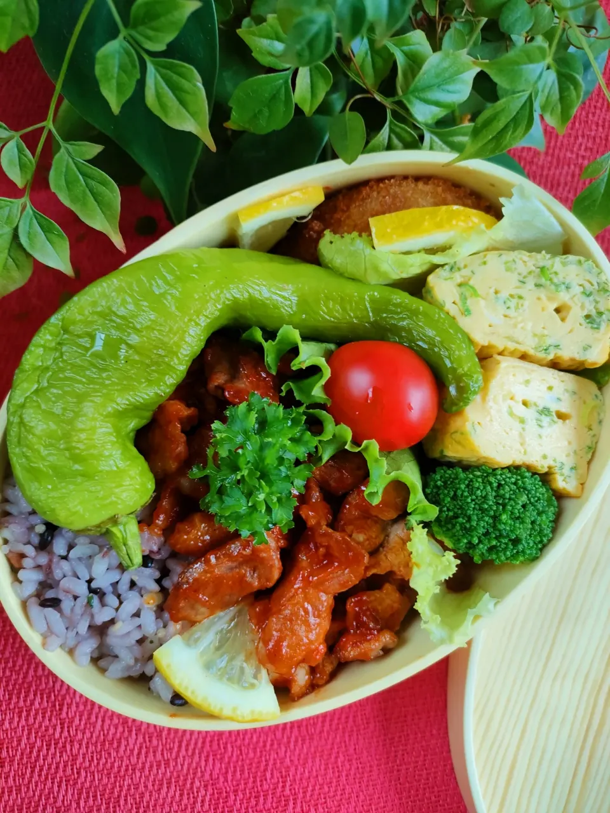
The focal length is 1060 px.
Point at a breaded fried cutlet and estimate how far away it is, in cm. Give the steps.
Position in the image: (372, 205)
Opposite edges: (275, 247), (480, 195)
Apparent size = √((480 − 275)² + (247 − 195)²) = 211 px
Real size ≈ 6.1 cm
Depth = focal length × real size / apparent size = 1060 × 6.1 / 211 = 30.6 cm
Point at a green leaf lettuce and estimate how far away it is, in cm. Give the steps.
Position in the image: (438, 597)
Opposite edges: (413, 526), (465, 641)
Apparent size = √((465 − 413)² + (641 − 526)²) = 126 px
Real size ≈ 3.5 cm
Depth = focal length × real size / apparent size = 1060 × 3.5 / 126 = 29.4 cm
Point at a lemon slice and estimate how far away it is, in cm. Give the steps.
Position in the image: (220, 667)
Opposite edges: (177, 635), (273, 718)
Apparent size = √((273 − 177)² + (718 − 635)²) = 127 px
Real size ≈ 3.5 cm
Depth = focal length × real size / apparent size = 1060 × 3.5 / 127 = 29.2 cm
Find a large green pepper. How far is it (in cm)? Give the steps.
Position in the image: (157, 350)
Opposite edges: (8, 427), (421, 301)
Apparent size = √((421 − 8)² + (427 − 301)²) = 432 px
Real size ≈ 11.3 cm
Depth = focal length × real size / apparent size = 1060 × 11.3 / 432 = 27.7 cm
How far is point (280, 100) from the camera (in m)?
0.263
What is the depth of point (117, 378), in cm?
27.5
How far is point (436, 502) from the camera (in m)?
0.301
